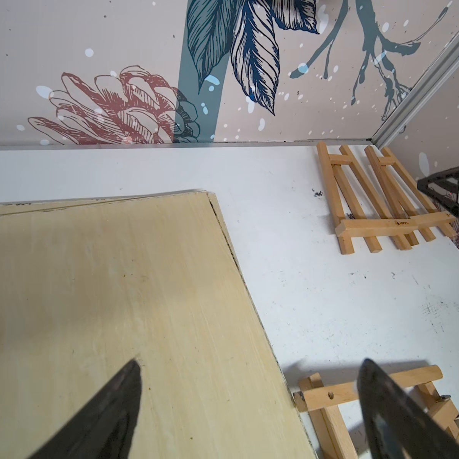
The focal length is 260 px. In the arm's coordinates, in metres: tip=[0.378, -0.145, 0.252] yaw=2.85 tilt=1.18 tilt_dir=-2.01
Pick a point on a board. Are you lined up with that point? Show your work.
Board: pixel (81, 318)
Where the gripper would land if lowered straight down: (174, 418)
Error right in the picture ≈ -0.109 m
Error up in the picture ≈ 0.078 m
Picture right, in the arm's axes = (cos(yaw), sin(yaw)) = (cos(2.85), sin(2.85)) = (-0.958, 0.287)
Picture up, in the arm's axes = (-sin(yaw), cos(yaw)) = (-0.287, -0.958)
Move = error right · picture right + error up · picture up = -0.109 · (-0.958, 0.287) + 0.078 · (-0.287, -0.958) = (0.082, -0.106) m
New position = tip + move = (0.378, -0.145) + (0.082, -0.106) = (0.460, -0.251) m
Length of the move = √(0.082² + (-0.106)²) = 0.134 m
Lined up (within 0.02 m)? 0.134 ≥ 0.02, so no
